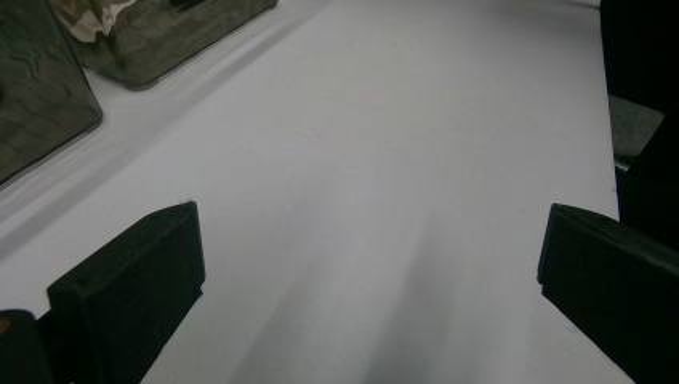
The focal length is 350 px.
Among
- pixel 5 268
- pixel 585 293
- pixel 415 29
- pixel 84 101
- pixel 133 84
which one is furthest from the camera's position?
pixel 415 29

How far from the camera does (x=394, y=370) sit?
0.406 ft

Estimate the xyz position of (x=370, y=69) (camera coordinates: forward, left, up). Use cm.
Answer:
(24.1, -2.1, 8.5)

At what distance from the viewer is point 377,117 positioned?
21.0 cm

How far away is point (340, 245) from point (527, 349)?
84 millimetres

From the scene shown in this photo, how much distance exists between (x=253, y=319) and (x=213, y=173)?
7.5cm

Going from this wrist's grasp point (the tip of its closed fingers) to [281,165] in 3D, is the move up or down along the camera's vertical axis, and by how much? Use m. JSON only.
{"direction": "up", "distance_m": 0.021}

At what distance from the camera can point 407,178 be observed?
0.597 feet

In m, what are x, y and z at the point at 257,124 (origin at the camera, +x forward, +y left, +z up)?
(0.194, 0.046, 0.038)

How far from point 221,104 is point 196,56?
2.01 inches

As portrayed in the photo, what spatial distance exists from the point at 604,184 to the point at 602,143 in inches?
1.56

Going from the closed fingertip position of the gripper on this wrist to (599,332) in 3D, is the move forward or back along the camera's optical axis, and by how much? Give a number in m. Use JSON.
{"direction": "back", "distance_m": 0.045}

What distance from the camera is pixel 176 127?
0.185 metres

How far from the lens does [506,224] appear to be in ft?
0.560

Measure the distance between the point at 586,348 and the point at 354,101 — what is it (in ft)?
0.552

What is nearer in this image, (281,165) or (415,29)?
(281,165)

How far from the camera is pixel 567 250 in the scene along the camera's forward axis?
0.243ft

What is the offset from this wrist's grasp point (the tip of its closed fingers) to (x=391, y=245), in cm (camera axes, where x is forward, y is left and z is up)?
(4.2, -1.4, -1.6)

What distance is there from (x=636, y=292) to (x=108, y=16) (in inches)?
8.55

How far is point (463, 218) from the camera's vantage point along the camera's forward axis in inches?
6.69

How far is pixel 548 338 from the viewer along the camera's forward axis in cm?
13.7

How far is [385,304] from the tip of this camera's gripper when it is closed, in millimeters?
46

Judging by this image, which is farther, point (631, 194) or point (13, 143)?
point (631, 194)

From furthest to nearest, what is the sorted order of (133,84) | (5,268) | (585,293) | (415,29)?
(415,29) > (133,84) > (5,268) > (585,293)

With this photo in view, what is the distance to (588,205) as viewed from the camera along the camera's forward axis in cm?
18.4

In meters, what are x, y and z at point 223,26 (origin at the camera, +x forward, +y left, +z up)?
(0.231, 0.078, 0.111)

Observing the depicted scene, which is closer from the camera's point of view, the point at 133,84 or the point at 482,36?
the point at 133,84
